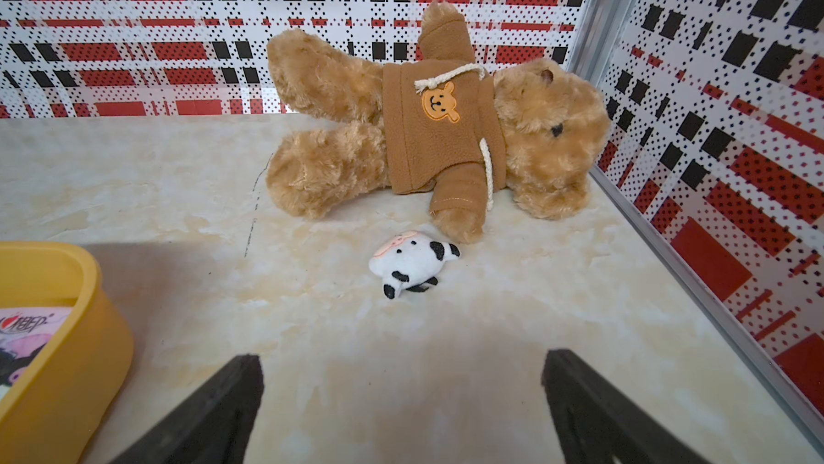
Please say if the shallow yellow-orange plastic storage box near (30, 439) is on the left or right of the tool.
Looks like left.
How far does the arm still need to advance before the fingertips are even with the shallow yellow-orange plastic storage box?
1.0 centimetres or so.
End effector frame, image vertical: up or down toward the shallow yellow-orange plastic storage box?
Shift down, then it points at the shallow yellow-orange plastic storage box.
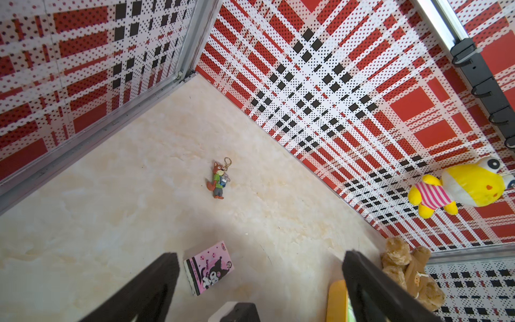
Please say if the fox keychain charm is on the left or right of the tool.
Looks like left.
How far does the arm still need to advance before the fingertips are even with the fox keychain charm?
28.7 centimetres or so.
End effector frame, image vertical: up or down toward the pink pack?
Shift down, then it points at the pink pack.
